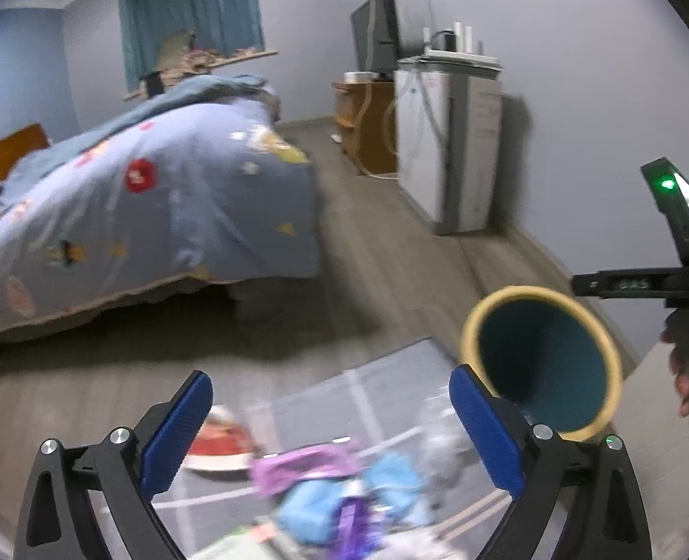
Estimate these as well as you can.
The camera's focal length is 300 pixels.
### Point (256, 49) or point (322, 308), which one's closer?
point (322, 308)

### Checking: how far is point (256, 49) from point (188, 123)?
2667 mm

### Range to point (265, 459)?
264 mm

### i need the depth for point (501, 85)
702 mm

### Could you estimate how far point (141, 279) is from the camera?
573 mm

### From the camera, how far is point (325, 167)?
1678 mm

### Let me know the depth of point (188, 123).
503 mm

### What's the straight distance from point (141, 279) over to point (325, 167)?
1339 mm

